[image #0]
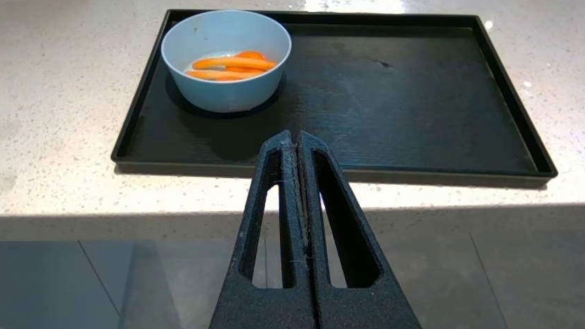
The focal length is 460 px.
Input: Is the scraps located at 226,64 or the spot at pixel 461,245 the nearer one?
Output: the scraps located at 226,64
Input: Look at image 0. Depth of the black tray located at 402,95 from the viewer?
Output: 45.9cm
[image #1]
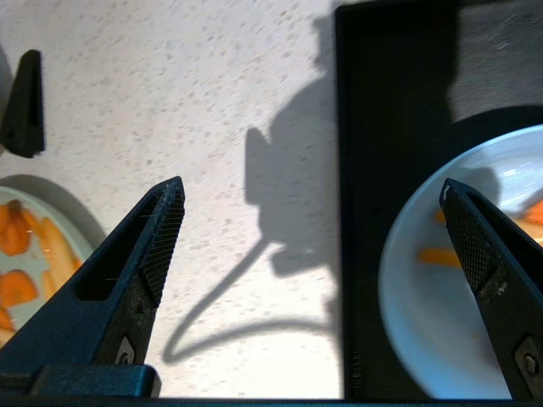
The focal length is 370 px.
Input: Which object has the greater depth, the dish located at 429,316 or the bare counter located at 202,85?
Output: the bare counter
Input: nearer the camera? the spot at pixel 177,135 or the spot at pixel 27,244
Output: the spot at pixel 177,135
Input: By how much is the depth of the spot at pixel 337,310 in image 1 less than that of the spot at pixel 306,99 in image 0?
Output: 24.1cm
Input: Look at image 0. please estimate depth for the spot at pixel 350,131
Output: 41.9cm
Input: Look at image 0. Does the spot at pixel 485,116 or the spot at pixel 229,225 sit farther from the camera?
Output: the spot at pixel 485,116
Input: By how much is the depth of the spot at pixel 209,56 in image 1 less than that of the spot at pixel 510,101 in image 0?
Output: 23.3cm
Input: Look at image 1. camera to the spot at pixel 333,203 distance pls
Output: 20.2cm
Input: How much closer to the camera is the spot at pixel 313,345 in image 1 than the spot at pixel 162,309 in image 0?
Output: 91.0cm
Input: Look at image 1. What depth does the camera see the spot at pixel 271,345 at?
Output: 23.0cm
